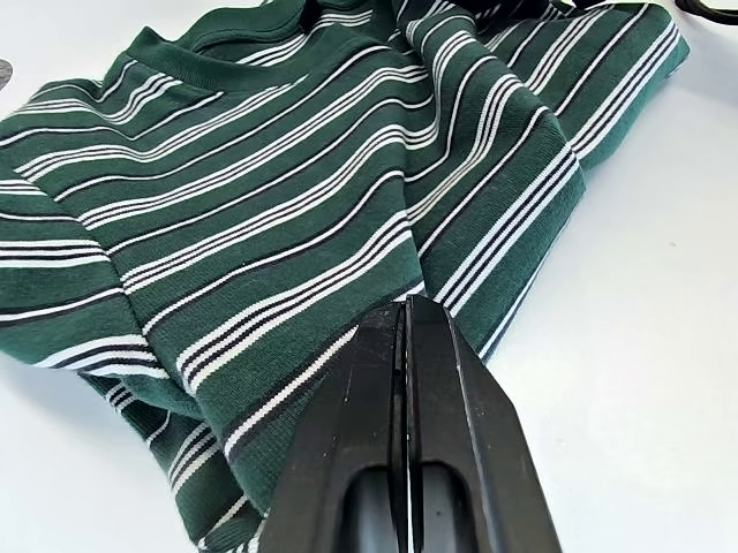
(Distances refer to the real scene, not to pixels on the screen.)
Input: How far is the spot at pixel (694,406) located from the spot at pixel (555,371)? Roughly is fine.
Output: Approximately 0.04 meters.
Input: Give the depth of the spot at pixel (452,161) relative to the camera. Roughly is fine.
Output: Approximately 0.14 meters.
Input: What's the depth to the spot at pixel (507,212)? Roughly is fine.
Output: Approximately 0.12 meters.
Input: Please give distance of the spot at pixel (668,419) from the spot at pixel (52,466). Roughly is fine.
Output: Approximately 0.21 meters.
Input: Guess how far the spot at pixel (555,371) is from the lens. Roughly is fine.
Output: Approximately 0.12 meters.
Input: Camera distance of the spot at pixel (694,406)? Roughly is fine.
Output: Approximately 0.11 meters.
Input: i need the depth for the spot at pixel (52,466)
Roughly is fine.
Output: Approximately 0.12 meters.
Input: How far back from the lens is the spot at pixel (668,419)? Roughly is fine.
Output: Approximately 0.11 meters.
